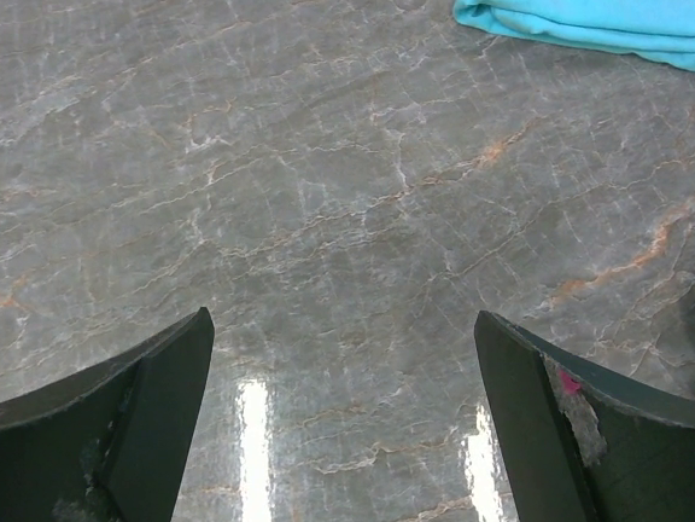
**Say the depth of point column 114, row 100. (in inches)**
14.4 inches.

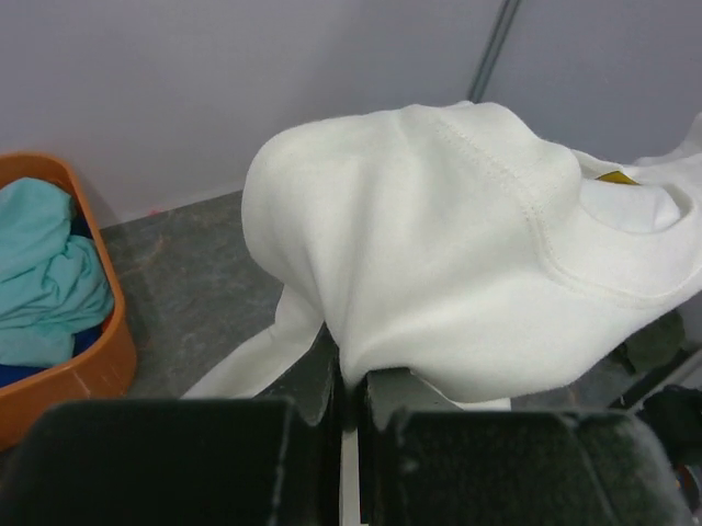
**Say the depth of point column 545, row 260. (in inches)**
4.3 inches.

